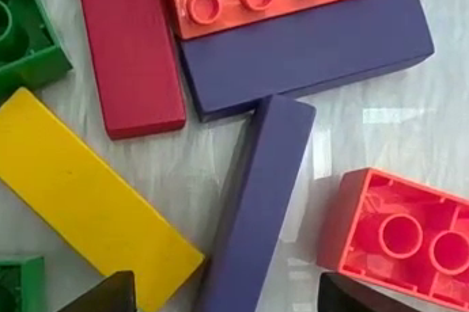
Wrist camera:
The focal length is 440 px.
Gripper tips nearest to the long purple bar seen at 248,227 or the coral three-stud brick seen at 449,248?
long purple bar
